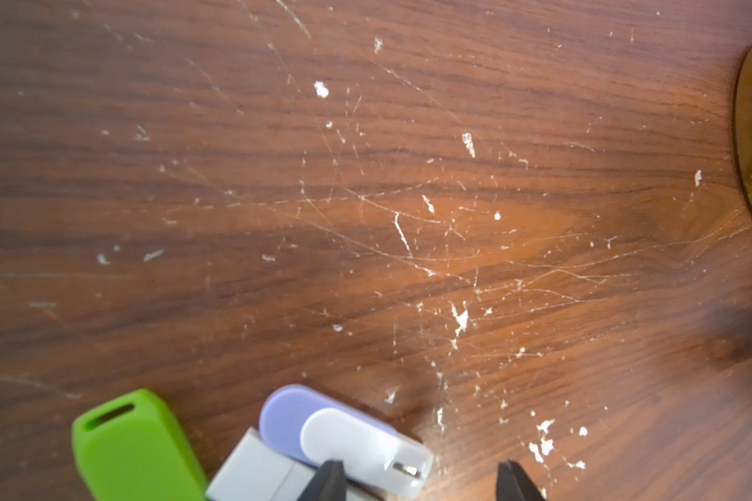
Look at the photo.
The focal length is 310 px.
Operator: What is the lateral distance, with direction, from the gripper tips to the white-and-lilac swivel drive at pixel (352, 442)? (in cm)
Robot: Best guess: 2.2 cm left.
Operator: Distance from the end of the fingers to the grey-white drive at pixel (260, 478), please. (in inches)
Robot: I estimate 1.9 in.
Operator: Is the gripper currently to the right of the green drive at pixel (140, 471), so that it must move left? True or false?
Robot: true
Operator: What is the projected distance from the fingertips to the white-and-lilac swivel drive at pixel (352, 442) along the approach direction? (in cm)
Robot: 0.5 cm from the fingertips.
